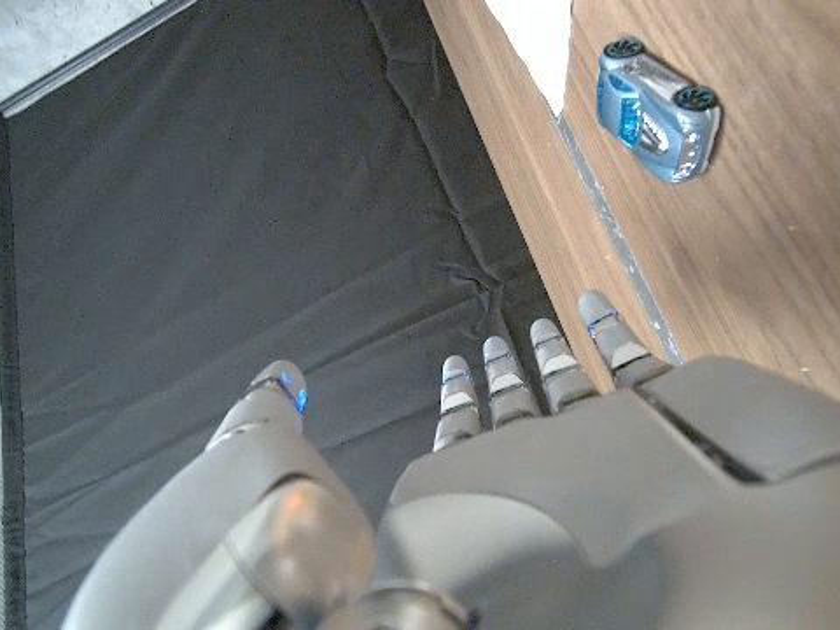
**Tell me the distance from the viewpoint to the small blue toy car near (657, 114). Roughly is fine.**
17 centimetres from the camera.

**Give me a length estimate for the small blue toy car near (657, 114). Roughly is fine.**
It measures roughly 6 centimetres.

